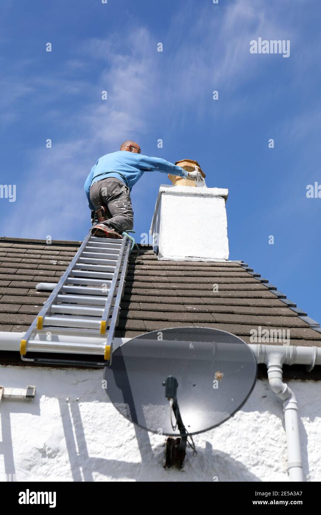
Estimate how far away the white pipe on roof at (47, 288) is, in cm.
877.3
